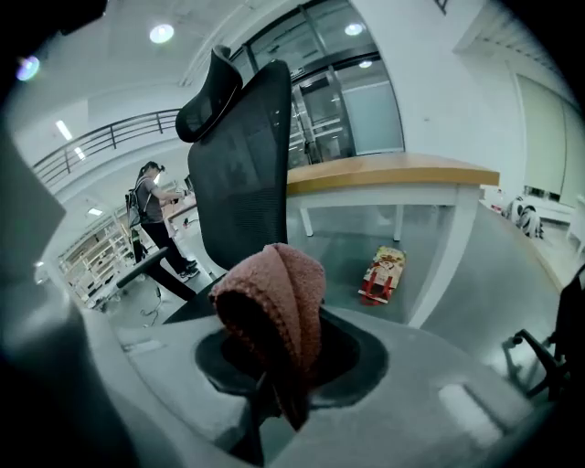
1. What is the direct line distance between the spot at x=222, y=159 and the wood-topped table at x=394, y=174?
A: 357 mm
B: 201 mm
A
2. Let me know the depth of the red-and-white package at x=384, y=272.
A: 700 mm
B: 457 mm
C: 298 mm
A
3. closer one? the spot at x=222, y=159 / the wood-topped table at x=394, y=174
A: the spot at x=222, y=159
B: the wood-topped table at x=394, y=174
B
4. hey which is further back, the spot at x=366, y=208 or the spot at x=343, y=186
A: the spot at x=343, y=186
B: the spot at x=366, y=208
B
